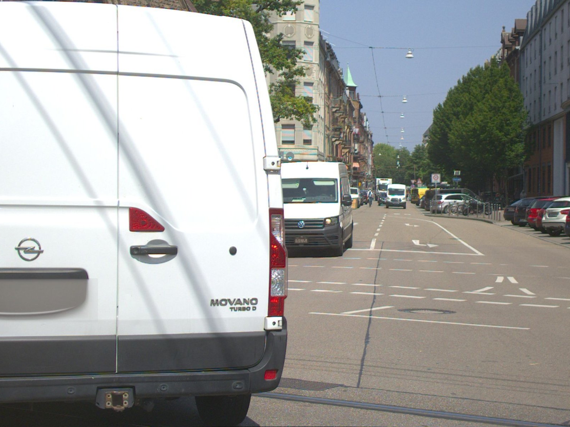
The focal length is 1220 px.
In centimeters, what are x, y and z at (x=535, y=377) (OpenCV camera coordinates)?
(212, 138, 1034)

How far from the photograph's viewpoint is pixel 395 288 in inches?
804

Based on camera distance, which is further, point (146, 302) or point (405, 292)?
point (405, 292)

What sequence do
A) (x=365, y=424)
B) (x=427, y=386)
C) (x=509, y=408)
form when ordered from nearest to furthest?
(x=365, y=424)
(x=509, y=408)
(x=427, y=386)

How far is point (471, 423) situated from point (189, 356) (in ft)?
7.82

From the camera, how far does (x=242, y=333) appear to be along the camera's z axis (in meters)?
6.66

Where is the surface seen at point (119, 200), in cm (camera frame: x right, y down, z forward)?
(-87, -7, 640)

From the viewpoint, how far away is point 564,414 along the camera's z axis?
8.45 m

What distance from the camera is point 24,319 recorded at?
6.30 meters

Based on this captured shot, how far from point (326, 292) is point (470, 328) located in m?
5.22

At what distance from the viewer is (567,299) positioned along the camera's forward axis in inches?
768

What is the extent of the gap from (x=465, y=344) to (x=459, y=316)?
3.28 m

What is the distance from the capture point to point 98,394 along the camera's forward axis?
628 centimetres

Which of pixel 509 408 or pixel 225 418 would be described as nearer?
pixel 225 418

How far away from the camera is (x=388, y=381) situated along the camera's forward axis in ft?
32.6

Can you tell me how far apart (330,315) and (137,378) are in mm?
9098

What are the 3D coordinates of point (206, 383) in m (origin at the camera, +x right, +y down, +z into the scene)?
(-0.42, 0.90, 6.53)

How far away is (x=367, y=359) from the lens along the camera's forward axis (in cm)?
1106

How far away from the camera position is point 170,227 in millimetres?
6473

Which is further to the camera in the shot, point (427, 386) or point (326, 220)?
point (326, 220)

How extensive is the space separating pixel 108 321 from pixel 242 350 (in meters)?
0.74

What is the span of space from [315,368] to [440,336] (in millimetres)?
3113

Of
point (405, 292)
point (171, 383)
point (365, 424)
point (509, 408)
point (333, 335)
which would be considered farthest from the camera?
point (405, 292)
